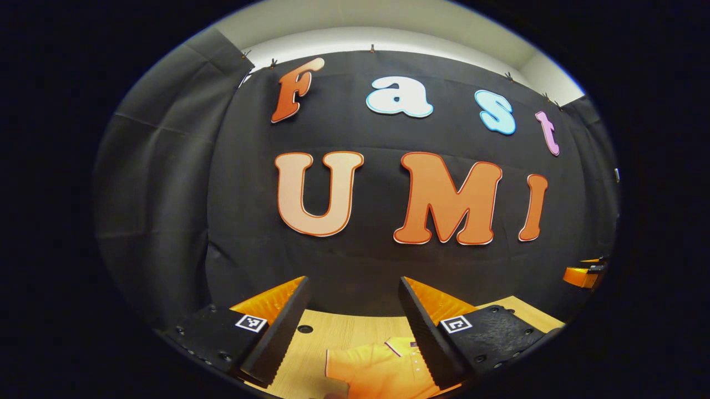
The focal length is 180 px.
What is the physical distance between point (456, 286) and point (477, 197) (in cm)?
38.8

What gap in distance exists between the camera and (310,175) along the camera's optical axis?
57.6 cm

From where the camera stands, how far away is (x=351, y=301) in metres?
0.59

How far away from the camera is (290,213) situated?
0.59 metres

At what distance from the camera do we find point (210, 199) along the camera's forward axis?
498 millimetres

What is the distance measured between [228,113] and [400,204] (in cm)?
79.5

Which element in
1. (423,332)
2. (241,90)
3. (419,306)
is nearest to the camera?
(423,332)

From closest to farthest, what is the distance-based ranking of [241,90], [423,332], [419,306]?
[423,332]
[419,306]
[241,90]

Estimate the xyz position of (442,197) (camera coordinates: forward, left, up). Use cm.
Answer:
(49.1, -26.1, 2.3)

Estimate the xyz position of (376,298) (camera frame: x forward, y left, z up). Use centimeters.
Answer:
(57.3, -7.7, -40.1)

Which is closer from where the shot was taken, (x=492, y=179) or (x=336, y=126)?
(x=492, y=179)

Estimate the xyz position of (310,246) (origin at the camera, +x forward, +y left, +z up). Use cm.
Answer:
(58.8, 15.6, -16.6)

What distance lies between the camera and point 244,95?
0.53 m

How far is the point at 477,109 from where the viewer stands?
437 mm

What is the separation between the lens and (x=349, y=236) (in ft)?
1.84

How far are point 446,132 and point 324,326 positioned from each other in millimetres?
879

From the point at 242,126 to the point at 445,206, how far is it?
0.82m

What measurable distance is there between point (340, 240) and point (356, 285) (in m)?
0.20

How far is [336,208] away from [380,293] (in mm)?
387

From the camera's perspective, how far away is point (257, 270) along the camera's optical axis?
56.3 cm

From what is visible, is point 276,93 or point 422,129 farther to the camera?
point 276,93

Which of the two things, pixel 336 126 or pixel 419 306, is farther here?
pixel 336 126

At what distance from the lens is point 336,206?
0.56 metres
